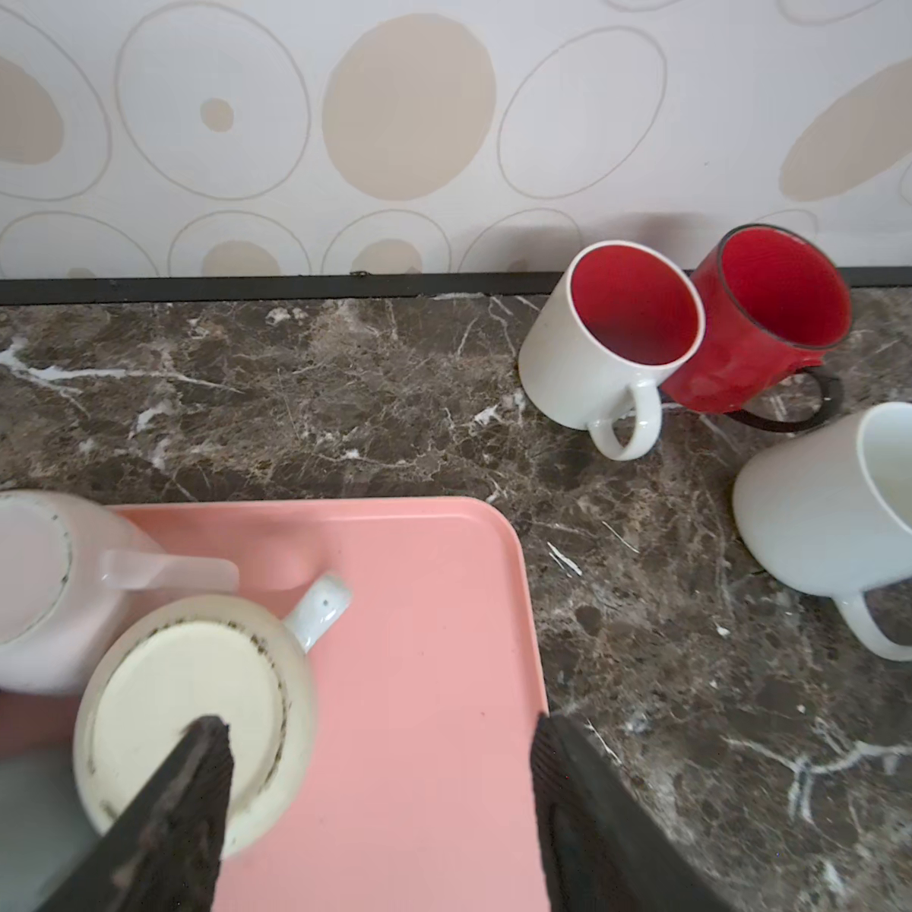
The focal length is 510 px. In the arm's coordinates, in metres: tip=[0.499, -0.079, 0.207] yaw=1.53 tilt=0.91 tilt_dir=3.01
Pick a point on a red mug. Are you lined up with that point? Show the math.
Red mug: at (771, 286)
Where the gripper would land if lowered vertically: (335, 728)
Offset right in the image ~ 0.278 m
Offset up in the image ~ 0.245 m
Image right, in the arm's axes = (cos(yaw), sin(yaw)) = (cos(1.53), sin(1.53)) = (0.041, 0.999)
Image up, in the arm's axes = (-sin(yaw), cos(yaw)) = (-0.999, 0.041)
Move = offset right * image right + offset up * image up = 0.278 * (0.041, 0.999) + 0.245 * (-0.999, 0.041) = (-0.233, 0.288) m
Target = tip + move = (0.499, -0.079) + (-0.233, 0.288) = (0.266, 0.209) m
Distance to move = sqrt((-0.233)**2 + 0.288**2) = 0.370 m
Lined up (within 0.02 m)? 0.370 >= 0.02, so no
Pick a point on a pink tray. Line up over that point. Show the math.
Pink tray: at (406, 828)
Where the gripper would land if lowered vertically: (335, 728)
Offset right in the image ~ 0.037 m
Offset up in the image ~ -0.042 m
Image right, in the arm's axes = (cos(yaw), sin(yaw)) = (cos(1.53), sin(1.53)) = (0.041, 0.999)
Image up, in the arm's axes = (-sin(yaw), cos(yaw)) = (-0.999, 0.041)
Move = offset right * image right + offset up * image up = 0.037 * (0.041, 0.999) + (-0.042) * (-0.999, 0.041) = (0.043, 0.035) m
Target = tip + move = (0.499, -0.079) + (0.043, 0.035) = (0.542, -0.044) m
Distance to move = sqrt(0.043**2 + 0.035**2) = 0.055 m
Lined up already (within 0.02 m)? 0.055 >= 0.02, so no
